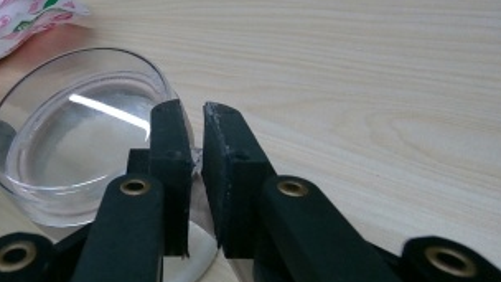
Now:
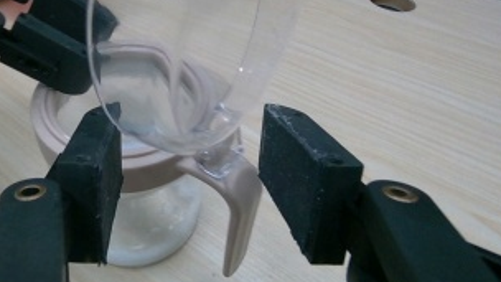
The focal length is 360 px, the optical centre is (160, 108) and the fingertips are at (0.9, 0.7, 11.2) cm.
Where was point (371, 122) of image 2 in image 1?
[403, 76]
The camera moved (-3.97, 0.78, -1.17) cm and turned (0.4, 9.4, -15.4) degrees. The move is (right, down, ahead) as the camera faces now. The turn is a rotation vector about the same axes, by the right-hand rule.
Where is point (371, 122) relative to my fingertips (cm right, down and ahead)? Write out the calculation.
Match in image 1: (403, 76)
Lens distortion: small
With the camera's turn undone = (403, 76) rotated by (-0.4, -9.4, 15.4) degrees = (325, 134)
Shift in x = 325 - 371 = -46 px
Pixels from centre = 325 - 160 = 165 px
Depth = (focal length * move right - pixels from centre * move ahead) / shift = (360 * (-3.97) - 165 * (-1.17)) / (-46) = (-1429.2 - (-193.05)) / (-46) = -1236.15 / (-46) = 26.9 cm
Right of the camera ~ 15.9 cm
Down from the camera ~ 1.1 cm
Offset = (right, down, depth) - fingertips = (15.9, 1.1, 26.9) - (0.9, 0.7, 11.2) = (15.0, 0.4, 15.7) cm
Would the fingertips close on that exact spot? no
